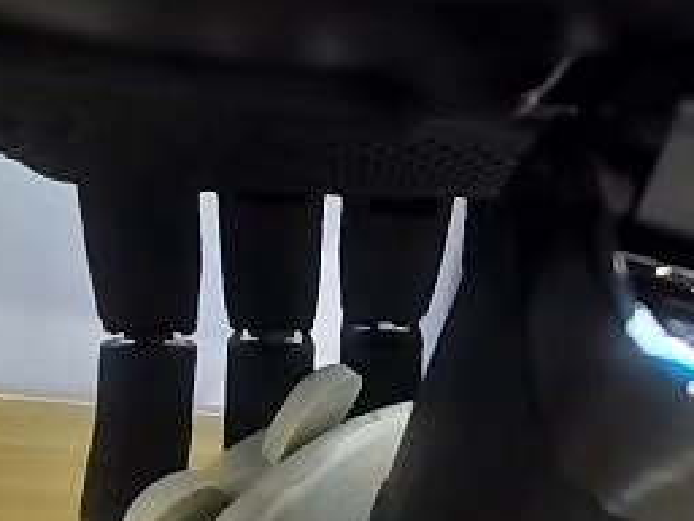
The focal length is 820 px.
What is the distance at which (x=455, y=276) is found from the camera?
0.151 meters

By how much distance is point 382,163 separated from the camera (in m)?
0.078

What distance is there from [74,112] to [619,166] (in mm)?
44

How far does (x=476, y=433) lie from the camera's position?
62 millimetres

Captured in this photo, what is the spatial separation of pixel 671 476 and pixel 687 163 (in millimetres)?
22

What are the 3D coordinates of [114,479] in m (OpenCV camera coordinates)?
(-0.042, 0.039, 0.144)

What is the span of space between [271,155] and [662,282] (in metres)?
0.037

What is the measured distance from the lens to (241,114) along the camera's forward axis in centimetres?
6.9

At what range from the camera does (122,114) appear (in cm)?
7.0

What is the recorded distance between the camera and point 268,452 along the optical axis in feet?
0.434

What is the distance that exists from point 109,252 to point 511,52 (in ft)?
0.323

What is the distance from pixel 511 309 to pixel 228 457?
0.086m

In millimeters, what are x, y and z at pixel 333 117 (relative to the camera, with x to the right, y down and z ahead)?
(-1, -11, 68)

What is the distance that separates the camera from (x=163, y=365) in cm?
14.9

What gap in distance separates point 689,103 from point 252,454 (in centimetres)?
9.6

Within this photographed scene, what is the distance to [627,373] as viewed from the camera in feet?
0.177

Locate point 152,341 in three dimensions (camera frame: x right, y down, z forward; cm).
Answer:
(-3.5, 1.5, 14.9)

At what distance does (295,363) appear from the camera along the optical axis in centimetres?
15.7
